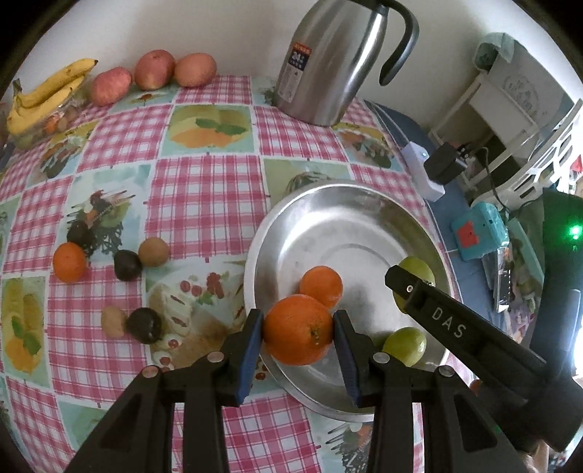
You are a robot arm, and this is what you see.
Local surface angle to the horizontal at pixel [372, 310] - 2°
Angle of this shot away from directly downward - 31°
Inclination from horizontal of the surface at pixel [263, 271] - 55°
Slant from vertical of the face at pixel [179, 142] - 90°
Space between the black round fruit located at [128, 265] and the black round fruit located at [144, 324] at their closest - 2.7 cm
